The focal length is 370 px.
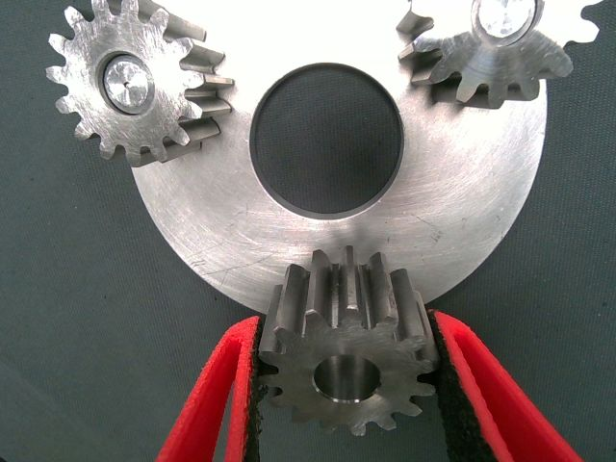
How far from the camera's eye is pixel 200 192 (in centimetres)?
12.7

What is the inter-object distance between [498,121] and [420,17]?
0.143 ft

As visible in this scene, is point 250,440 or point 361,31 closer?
point 250,440

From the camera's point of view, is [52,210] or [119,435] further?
[119,435]

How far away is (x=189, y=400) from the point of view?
0.070m

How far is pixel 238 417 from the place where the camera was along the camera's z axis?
65 mm

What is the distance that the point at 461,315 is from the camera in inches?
5.70

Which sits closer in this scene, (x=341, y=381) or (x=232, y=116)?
(x=341, y=381)

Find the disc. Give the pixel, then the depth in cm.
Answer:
[461,240], 12.5 cm

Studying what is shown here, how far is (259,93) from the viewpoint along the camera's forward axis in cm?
11.5

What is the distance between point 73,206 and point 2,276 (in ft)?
0.169

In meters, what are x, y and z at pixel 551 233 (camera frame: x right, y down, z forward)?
(0.086, -0.002, 0.130)

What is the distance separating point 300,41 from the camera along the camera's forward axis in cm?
10.8

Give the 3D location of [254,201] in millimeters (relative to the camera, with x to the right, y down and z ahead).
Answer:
(-19, -12, 127)

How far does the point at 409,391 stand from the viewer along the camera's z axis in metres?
0.086

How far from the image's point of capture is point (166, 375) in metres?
0.167

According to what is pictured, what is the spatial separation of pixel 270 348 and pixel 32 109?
12.4 centimetres

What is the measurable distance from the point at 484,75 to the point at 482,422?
72 millimetres
